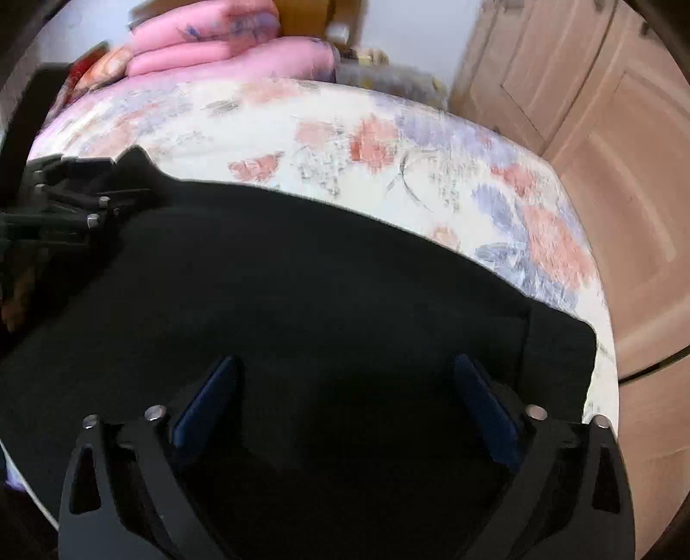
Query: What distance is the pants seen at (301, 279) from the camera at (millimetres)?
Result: 121 millimetres
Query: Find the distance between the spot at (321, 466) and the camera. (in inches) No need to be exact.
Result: 3 inches
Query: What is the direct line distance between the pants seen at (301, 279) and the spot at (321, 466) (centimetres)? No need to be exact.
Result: 8 centimetres
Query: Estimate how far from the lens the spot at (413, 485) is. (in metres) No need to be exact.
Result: 0.08 metres
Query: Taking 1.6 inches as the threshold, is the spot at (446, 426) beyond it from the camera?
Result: yes
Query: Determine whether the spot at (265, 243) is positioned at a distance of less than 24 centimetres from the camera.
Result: yes
